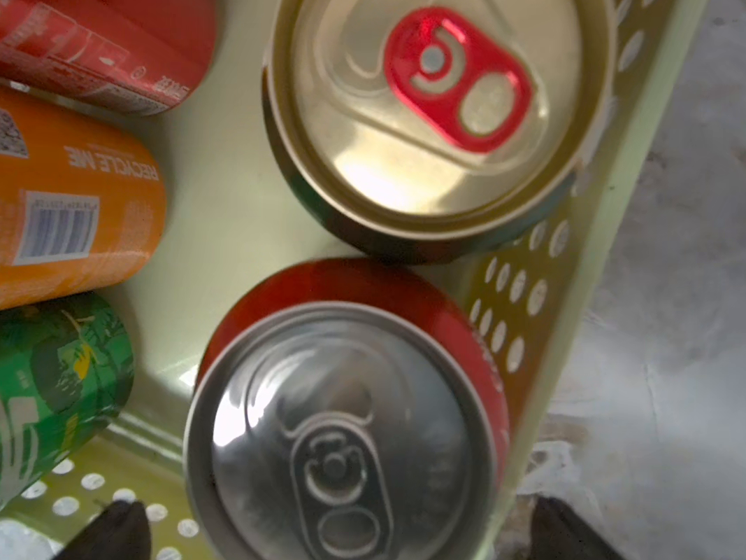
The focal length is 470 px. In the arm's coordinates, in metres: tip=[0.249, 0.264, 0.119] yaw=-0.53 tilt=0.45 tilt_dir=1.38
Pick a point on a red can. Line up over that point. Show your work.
Red can: at (346, 428)
Where the gripper would land: (342, 524)
Error right in the image ~ 0.002 m
Error up in the image ~ 0.023 m
Image right, in the arm's axes = (cos(yaw), sin(yaw)) = (cos(-0.53), sin(-0.53)) = (0.863, -0.506)
Image up, in the arm's axes = (-sin(yaw), cos(yaw)) = (0.506, 0.863)
Move = error right * image right + error up * image up = 0.002 * (0.863, -0.506) + 0.023 * (0.506, 0.863) = (0.013, 0.019) m
Target = tip + move = (0.249, 0.264) + (0.013, 0.019) = (0.262, 0.283) m
Length of the move = sqrt(0.013**2 + 0.019**2) = 0.023 m
Lined up to begin with (within 0.02 m)? 0.023 >= 0.02, so no
